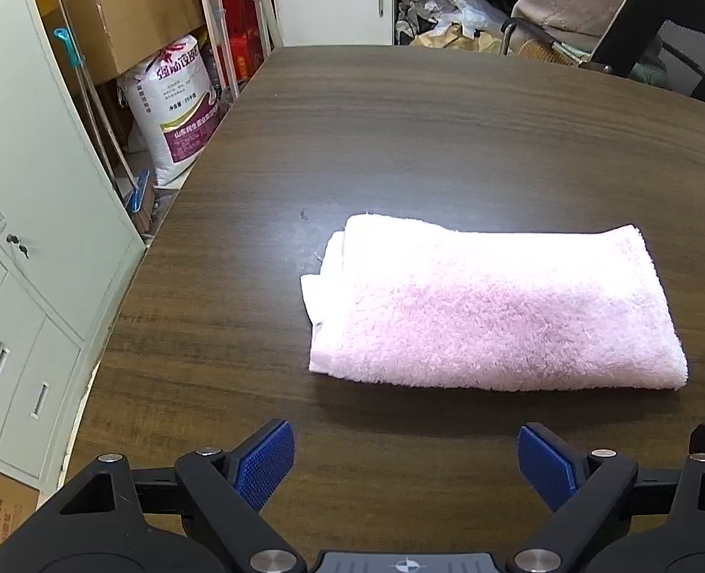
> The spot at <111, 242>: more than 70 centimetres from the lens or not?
Yes.
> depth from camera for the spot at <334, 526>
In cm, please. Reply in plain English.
The spot at <334, 526> sits about 21.6 centimetres away.
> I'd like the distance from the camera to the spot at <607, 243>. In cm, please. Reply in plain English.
Maybe 28.5 centimetres.
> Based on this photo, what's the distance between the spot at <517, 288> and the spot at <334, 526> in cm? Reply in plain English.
Best guess: 17.1 centimetres.
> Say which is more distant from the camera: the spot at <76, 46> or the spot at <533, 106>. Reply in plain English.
The spot at <76, 46>, it's more distant.
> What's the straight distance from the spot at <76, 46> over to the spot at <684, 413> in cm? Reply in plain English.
About 134.2 centimetres.
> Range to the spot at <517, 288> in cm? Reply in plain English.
25.4 centimetres, roughly.
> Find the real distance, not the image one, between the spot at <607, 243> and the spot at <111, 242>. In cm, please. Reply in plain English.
126.5 centimetres or so.
